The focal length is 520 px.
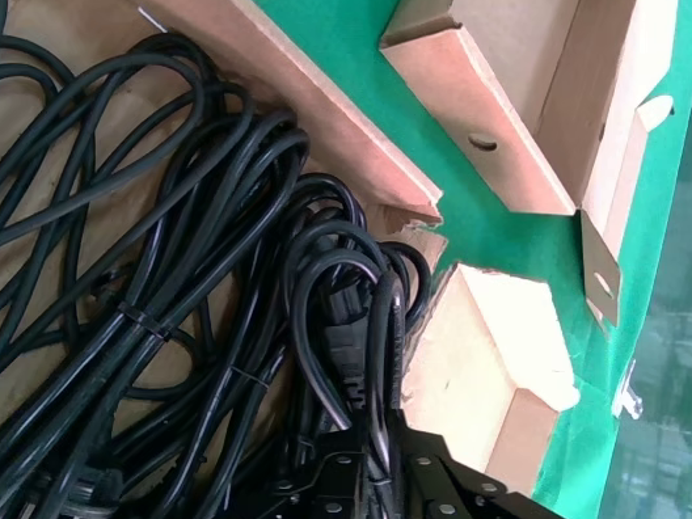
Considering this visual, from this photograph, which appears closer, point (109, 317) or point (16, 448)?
point (16, 448)

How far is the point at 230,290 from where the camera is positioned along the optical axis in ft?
0.757

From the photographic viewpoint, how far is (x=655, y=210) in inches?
24.37

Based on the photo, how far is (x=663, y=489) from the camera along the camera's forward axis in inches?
111.76

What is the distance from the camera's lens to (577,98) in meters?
0.391

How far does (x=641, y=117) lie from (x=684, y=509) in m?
3.426

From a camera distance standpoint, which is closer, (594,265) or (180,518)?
(180,518)

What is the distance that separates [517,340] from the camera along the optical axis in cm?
34.4

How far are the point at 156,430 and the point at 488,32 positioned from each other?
32.0 cm

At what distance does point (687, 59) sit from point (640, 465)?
2592 millimetres

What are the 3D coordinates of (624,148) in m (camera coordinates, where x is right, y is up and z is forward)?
(0.299, 0.119, 0.533)

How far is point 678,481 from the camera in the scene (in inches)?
117.40

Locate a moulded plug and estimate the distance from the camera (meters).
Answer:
[350, 367], 0.220 meters

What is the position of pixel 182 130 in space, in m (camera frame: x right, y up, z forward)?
(-0.058, 0.046, 0.185)

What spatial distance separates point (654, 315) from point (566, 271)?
280.5 centimetres

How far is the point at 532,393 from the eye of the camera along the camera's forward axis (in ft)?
1.330

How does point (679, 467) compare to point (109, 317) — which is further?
point (679, 467)

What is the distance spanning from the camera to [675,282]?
2.940m
